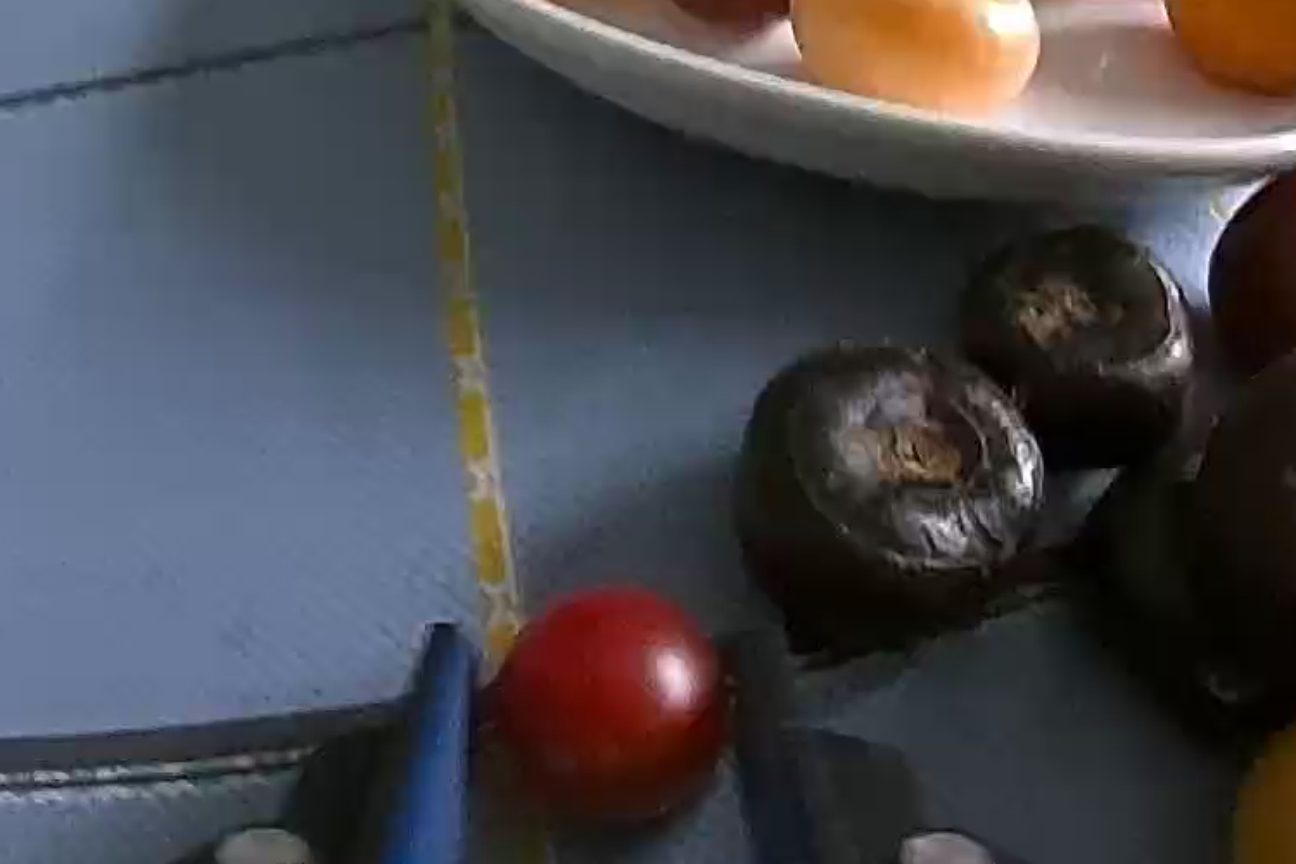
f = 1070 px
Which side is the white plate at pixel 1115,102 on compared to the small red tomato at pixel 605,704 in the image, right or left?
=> right
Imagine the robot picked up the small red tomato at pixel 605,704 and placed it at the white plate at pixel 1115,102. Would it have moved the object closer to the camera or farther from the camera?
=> farther
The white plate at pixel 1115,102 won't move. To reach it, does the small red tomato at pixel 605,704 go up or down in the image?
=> up
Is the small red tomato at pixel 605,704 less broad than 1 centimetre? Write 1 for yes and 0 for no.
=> 0
